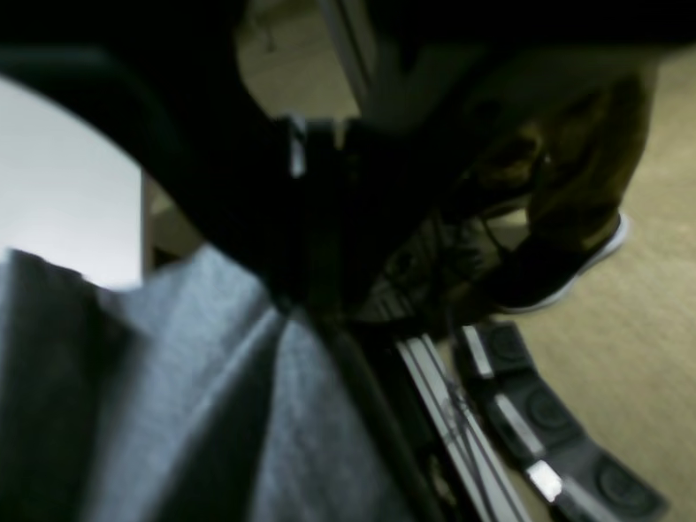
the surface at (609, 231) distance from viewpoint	35.5 inches
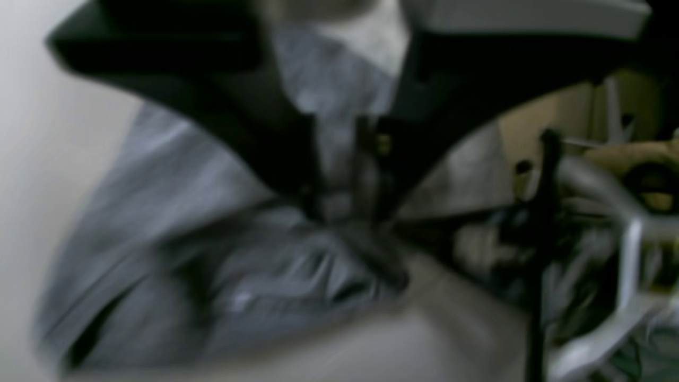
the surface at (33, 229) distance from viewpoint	7.0 inches
